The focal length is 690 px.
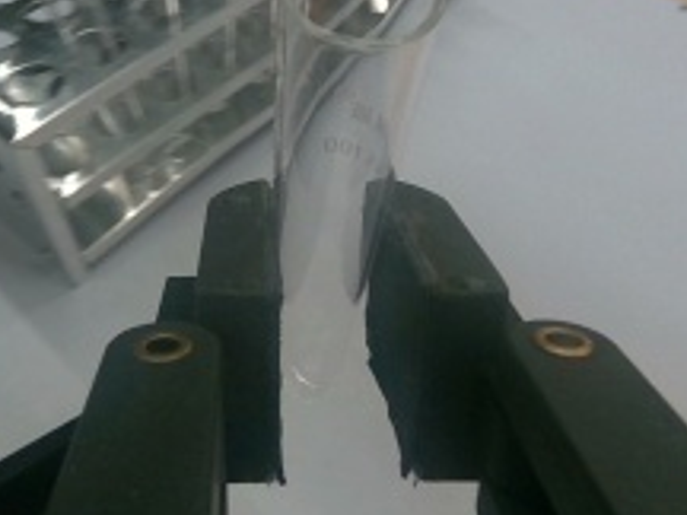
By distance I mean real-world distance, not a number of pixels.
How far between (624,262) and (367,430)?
11.5 centimetres

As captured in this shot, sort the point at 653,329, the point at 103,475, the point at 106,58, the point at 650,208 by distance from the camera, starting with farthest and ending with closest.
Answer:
the point at 650,208 > the point at 653,329 > the point at 106,58 > the point at 103,475

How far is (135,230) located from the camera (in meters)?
0.253

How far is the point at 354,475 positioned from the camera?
0.206 m

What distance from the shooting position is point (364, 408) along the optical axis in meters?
0.219

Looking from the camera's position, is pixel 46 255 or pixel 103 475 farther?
pixel 46 255

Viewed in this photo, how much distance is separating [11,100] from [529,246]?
18.2cm

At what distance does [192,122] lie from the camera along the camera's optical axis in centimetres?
25.1

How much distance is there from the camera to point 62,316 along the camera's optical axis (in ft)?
0.755

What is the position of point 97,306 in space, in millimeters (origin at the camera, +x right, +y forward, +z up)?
(-86, 233, -17)

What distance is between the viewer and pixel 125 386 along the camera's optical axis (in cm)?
6.5

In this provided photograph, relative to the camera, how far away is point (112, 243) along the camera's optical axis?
0.240 meters

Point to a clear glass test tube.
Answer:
(348,166)

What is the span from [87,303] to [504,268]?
0.148 metres

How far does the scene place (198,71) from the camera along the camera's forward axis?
23.9 cm

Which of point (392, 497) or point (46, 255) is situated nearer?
point (392, 497)

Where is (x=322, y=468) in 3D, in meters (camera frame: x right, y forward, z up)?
(-0.007, 0.207, -0.063)

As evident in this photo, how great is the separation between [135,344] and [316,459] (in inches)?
5.75
